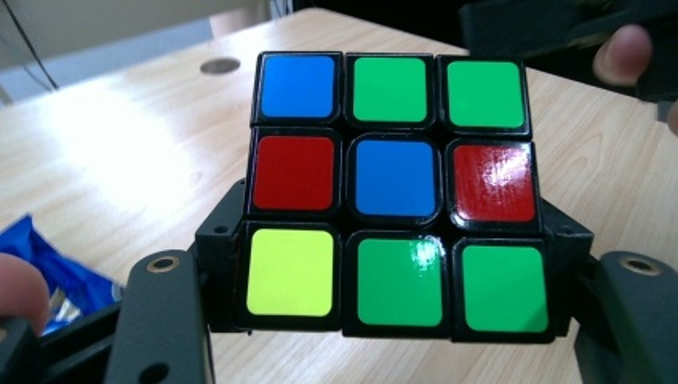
**Which is the more distant of the scrambled multicoloured plastic puzzle cube at (x=394, y=237) and the blue packet at (x=83, y=292)?**
The blue packet.

**Hey, how wide's the scrambled multicoloured plastic puzzle cube at (x=394, y=237)?**
Approx. 6.3 centimeters.

**How far is the blue packet at (x=83, y=292) away from the scrambled multicoloured plastic puzzle cube at (x=394, y=237)?**
Approx. 17.7 centimeters.

